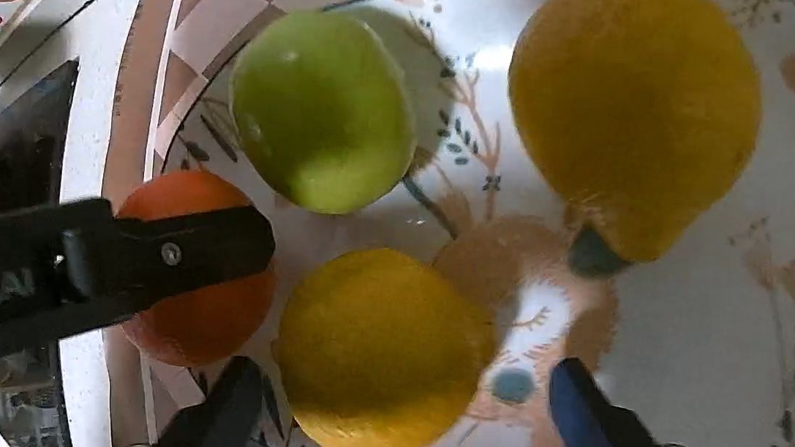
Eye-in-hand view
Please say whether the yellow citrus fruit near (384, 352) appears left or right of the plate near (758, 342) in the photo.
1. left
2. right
1. left
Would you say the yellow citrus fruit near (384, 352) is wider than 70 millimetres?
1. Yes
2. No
2. No
